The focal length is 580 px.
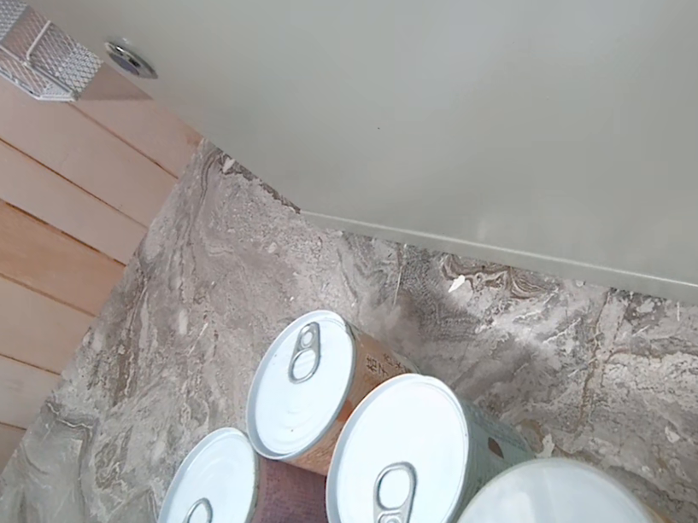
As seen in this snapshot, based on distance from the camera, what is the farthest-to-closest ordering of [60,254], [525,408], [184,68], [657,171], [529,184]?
[60,254], [184,68], [525,408], [529,184], [657,171]

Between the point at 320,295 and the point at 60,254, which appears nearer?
the point at 320,295

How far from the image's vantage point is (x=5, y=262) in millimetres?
731

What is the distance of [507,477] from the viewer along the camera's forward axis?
171 millimetres

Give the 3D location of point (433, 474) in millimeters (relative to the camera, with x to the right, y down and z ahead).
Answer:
(34, 80, 224)

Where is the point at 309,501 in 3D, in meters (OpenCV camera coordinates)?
(-0.018, 0.118, 0.310)

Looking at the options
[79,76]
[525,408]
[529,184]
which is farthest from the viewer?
[79,76]

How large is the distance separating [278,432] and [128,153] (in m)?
0.57

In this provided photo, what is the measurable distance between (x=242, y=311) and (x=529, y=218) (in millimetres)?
306

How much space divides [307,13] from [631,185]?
12.5 centimetres

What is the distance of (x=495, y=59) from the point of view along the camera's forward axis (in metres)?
0.17

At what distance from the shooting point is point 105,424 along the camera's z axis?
0.57 m

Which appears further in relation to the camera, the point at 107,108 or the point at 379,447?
the point at 107,108

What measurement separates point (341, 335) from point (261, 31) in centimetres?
13.9

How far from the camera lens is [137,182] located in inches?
31.20

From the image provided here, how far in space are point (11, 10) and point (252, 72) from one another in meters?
0.42

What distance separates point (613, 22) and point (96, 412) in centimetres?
58.2

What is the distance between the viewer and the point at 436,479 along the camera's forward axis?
222 millimetres

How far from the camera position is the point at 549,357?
0.909ft

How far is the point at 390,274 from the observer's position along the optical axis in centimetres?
39.6

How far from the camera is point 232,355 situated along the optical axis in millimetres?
486

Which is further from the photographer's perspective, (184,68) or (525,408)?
(184,68)

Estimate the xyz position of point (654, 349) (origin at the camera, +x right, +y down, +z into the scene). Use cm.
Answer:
(14.0, 3.8, 23.9)
